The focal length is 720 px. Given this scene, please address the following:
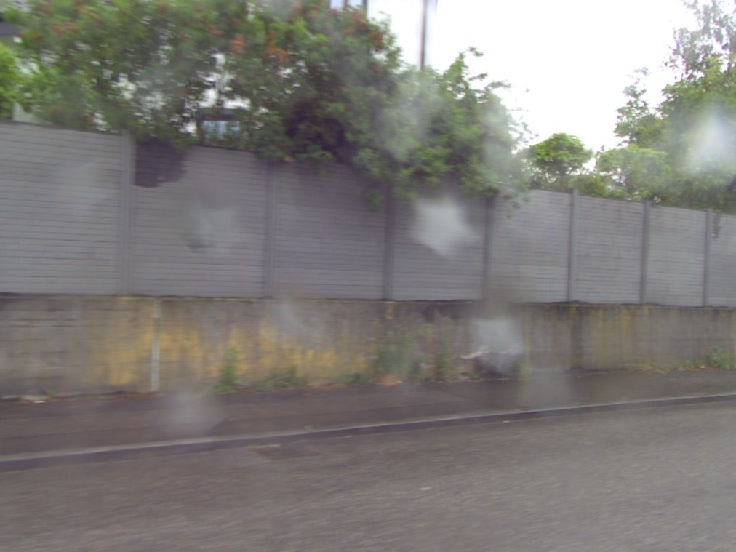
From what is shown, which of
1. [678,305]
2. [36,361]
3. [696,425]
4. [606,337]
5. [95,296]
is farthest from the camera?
[678,305]

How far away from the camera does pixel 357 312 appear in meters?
9.86

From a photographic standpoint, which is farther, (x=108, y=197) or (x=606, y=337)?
(x=606, y=337)

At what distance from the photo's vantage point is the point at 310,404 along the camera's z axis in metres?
9.22

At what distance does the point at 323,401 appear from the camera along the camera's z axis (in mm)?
8320

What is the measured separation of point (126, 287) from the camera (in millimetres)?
8026

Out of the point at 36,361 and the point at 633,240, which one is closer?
the point at 36,361

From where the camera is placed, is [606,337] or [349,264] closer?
[349,264]

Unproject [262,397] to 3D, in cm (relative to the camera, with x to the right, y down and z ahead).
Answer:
(-128, 140, 852)

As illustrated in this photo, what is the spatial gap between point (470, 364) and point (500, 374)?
626 mm

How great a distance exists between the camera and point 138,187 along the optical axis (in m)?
8.11

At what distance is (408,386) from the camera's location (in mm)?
9779

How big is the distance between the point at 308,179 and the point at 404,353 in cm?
274

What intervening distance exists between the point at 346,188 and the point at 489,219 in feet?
9.03

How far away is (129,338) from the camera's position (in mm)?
7913

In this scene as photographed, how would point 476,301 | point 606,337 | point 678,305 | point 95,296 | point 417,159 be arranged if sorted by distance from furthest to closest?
point 678,305 → point 606,337 → point 476,301 → point 417,159 → point 95,296

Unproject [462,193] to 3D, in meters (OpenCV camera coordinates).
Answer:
(1.21, -1.04, 9.66)

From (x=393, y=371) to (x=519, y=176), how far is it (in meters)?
3.33

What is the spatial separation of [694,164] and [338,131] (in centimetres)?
821

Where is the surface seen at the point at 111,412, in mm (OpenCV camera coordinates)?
(-2854, 1464, 7680)

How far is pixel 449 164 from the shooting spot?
1057 centimetres

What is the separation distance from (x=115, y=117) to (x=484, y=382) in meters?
6.40

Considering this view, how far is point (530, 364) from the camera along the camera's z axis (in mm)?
11776
